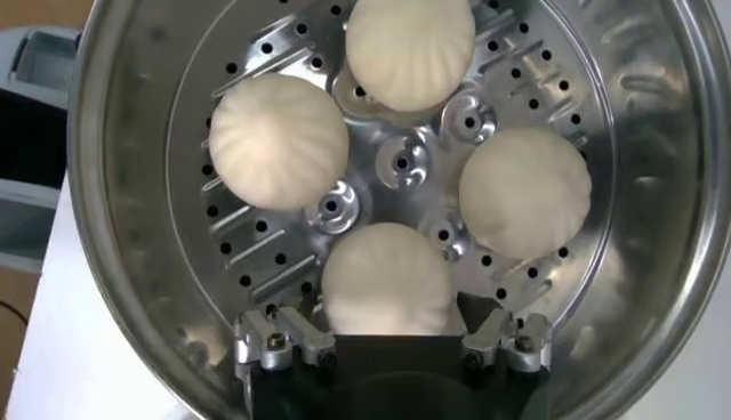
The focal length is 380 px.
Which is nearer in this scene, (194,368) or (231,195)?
(194,368)

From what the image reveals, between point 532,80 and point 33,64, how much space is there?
3.789 feet

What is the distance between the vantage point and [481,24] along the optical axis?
0.773 feet

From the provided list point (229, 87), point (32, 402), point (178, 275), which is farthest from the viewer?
point (32, 402)

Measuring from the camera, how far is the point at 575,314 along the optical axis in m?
0.221

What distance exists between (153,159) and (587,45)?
0.267 m

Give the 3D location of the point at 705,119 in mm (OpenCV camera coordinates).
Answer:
(157, -43, 174)

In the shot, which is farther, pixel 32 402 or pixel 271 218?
pixel 32 402

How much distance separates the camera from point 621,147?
0.230 meters

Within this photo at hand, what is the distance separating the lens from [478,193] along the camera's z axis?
20.9 cm

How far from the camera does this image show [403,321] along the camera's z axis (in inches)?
8.54

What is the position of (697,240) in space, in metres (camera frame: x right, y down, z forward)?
(0.151, 0.013, 0.171)

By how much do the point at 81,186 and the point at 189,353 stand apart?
8.3 centimetres

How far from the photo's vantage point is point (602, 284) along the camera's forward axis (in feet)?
0.706

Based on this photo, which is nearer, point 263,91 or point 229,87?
point 263,91

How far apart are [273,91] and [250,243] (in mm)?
92

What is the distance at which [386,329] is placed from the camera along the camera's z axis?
21.7cm

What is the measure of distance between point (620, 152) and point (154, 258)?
0.901ft

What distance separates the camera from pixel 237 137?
0.180 metres

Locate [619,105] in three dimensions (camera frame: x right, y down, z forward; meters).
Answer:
(0.152, -0.064, 0.225)

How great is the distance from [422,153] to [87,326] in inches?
14.08

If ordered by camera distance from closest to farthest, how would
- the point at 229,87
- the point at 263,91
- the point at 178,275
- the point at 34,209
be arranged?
the point at 263,91 < the point at 178,275 < the point at 229,87 < the point at 34,209

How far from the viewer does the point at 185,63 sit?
8.61 inches
